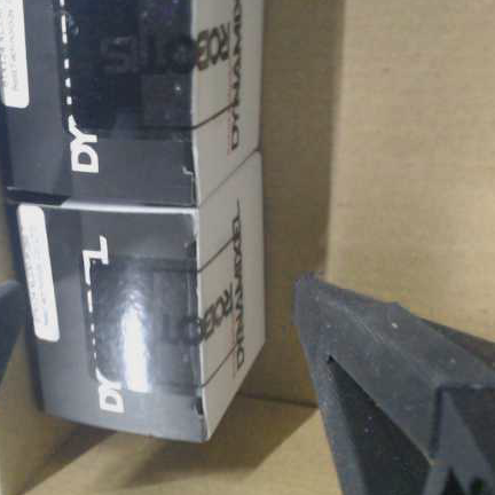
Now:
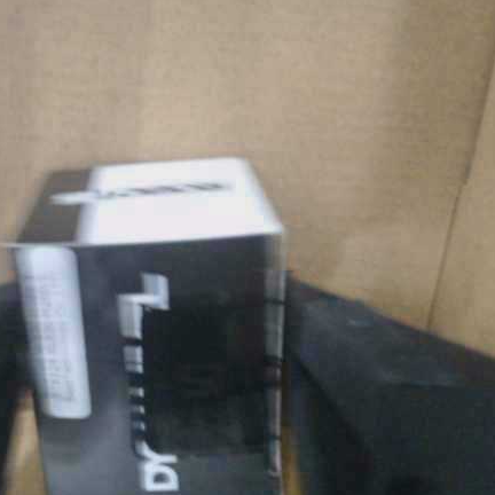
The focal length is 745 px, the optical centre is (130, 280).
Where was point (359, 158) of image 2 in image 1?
out of view
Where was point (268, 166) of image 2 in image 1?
out of view
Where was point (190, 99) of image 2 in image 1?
out of view
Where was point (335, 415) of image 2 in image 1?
on the gripper
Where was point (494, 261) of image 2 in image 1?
out of view
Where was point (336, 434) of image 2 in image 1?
on the gripper
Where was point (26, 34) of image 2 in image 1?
[492, 73]
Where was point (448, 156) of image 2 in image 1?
out of view
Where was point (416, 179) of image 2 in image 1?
out of view
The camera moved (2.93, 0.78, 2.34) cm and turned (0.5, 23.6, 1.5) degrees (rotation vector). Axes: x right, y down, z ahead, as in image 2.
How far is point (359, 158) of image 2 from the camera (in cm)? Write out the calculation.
In image 1: out of view, so can't triangulate
Depth ~ 17.2 cm
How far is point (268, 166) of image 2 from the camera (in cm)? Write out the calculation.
In image 1: out of view, so can't triangulate
Depth ~ 17.4 cm
